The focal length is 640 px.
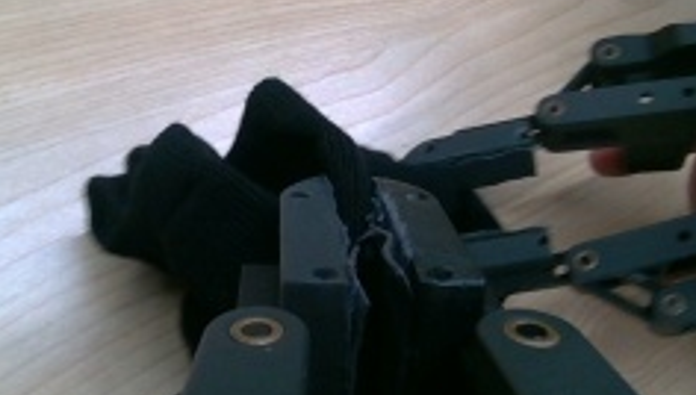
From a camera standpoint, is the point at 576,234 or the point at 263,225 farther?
the point at 576,234

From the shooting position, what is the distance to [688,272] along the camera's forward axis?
17.2 cm

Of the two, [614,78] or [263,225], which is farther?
[614,78]

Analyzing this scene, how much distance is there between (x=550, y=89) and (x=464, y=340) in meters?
0.204

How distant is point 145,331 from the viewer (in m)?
0.163

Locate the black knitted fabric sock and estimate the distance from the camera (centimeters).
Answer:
(210, 216), 10.6 centimeters

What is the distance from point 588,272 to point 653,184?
12.3 centimetres

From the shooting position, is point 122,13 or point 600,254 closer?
point 600,254

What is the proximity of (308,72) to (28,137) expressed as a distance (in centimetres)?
9.1

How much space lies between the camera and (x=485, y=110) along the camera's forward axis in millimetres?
244

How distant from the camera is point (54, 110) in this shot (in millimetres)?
171

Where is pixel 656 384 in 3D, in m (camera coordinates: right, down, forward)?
(0.110, 0.068, 0.238)

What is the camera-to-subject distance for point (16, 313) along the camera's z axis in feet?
0.493

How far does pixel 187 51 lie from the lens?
19.6cm

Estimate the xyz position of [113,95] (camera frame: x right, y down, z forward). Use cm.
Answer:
(-6.8, -2.9, 18.0)

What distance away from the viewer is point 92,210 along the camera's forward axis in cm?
16.2

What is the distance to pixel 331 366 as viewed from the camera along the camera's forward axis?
0.080 meters

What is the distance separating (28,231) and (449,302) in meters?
0.125
